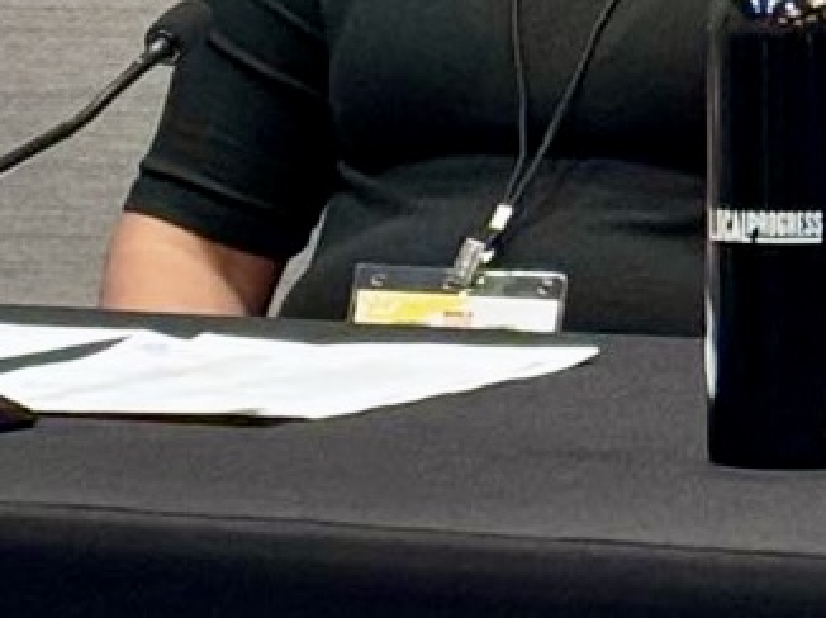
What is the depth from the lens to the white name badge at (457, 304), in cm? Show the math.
Edge pixels: (350, 293), (565, 303)
Physical size across the line of sight ~ 11.1 cm
Size in the image = sqrt((565 - 350)**2 + (303 - 293)**2) = 215 px
Focal length ~ 6520 px
Distance = focal length * physical size / size in the image = 6520 * 11.1 / 215 = 336.6 cm
